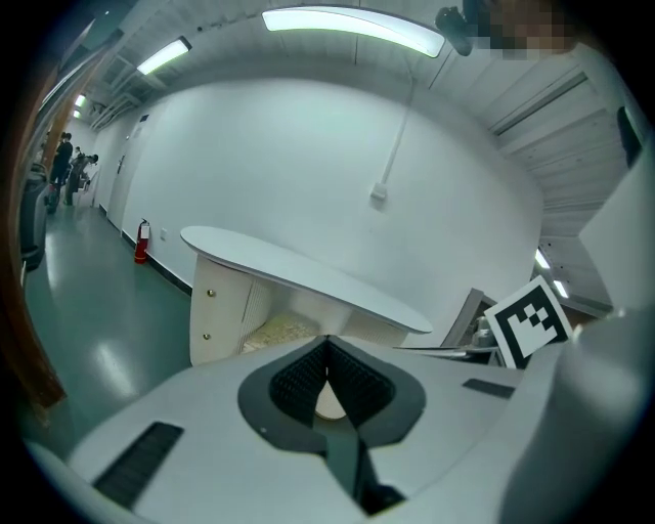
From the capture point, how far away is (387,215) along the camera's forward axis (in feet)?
3.104

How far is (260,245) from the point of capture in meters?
0.771

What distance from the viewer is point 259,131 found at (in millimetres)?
925

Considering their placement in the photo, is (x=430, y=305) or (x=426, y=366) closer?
(x=426, y=366)

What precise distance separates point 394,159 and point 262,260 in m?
1.039

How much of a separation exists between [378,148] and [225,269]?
1133 millimetres

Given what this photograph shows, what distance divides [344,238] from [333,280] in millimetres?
394

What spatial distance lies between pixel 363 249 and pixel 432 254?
1.622 feet

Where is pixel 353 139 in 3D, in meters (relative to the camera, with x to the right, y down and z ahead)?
(0.178, -0.822, 0.897)

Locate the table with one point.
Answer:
(297, 271)

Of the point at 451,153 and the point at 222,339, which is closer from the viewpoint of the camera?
the point at 222,339

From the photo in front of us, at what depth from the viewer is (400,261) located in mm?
975

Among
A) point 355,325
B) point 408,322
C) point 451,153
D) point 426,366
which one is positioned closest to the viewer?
point 426,366

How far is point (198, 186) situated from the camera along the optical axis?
100.5 cm

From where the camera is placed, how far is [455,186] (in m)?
0.880

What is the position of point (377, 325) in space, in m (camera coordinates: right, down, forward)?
(0.201, 0.270, 0.581)

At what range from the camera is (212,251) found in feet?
1.313

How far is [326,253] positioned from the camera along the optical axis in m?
0.999
